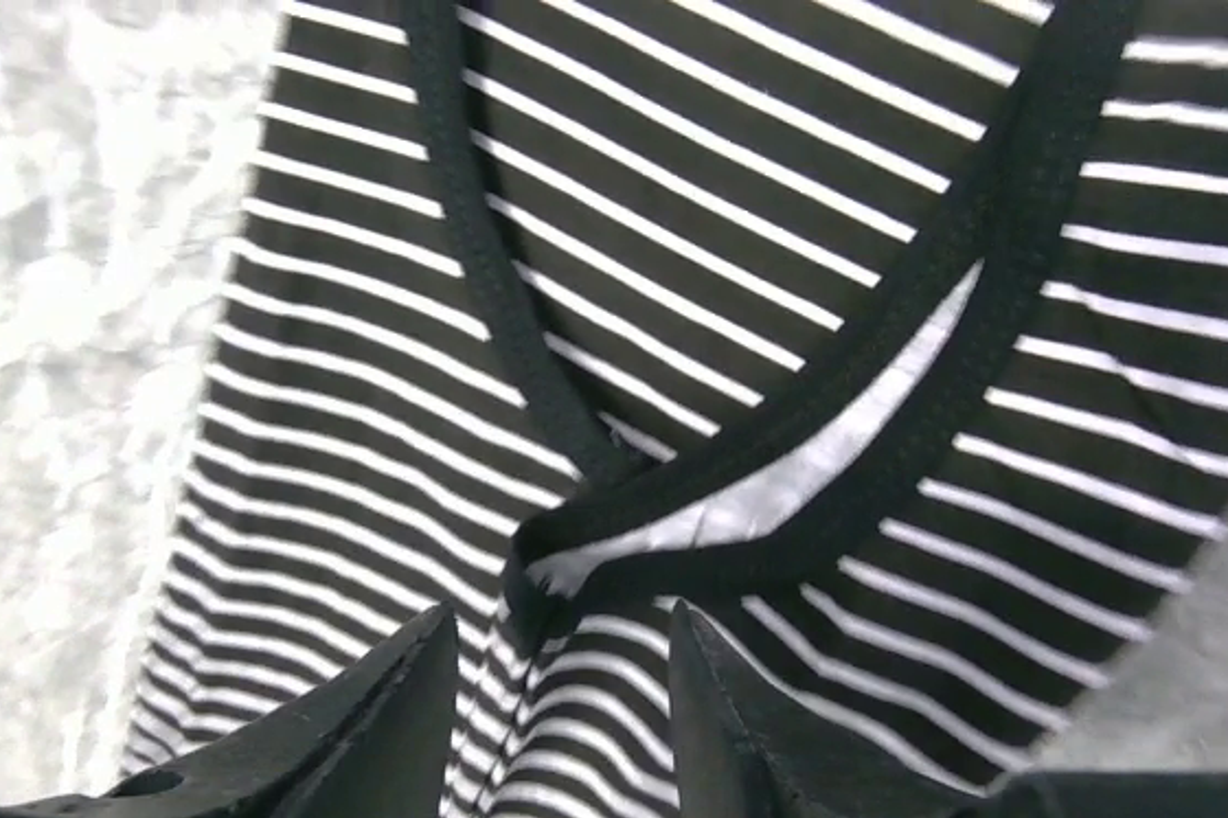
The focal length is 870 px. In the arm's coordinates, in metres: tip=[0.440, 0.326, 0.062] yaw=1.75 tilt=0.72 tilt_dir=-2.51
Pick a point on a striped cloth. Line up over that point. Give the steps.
Striped cloth: pixel (764, 246)
Going straight down, the gripper lands at: (627, 571)
Gap right in the picture ≈ 0.026 m
Gap up in the picture ≈ 0.064 m
Picture right, in the arm's axes = (cos(yaw), sin(yaw)) = (cos(1.75), sin(1.75)) = (-0.178, 0.984)
Picture up, in the arm's axes = (-sin(yaw), cos(yaw)) = (-0.984, -0.178)
Move = gap right · picture right + gap up · picture up = 0.026 · (-0.178, 0.984) + 0.064 · (-0.984, -0.178) = (-0.068, 0.014) m
New position = tip + move = (0.440, 0.326) + (-0.068, 0.014) = (0.372, 0.340) m
Length of the move = √((-0.068)² + 0.014²) = 0.069 m
Lined up before the move (within 0.02 m)? 0.069 ≥ 0.02, so no
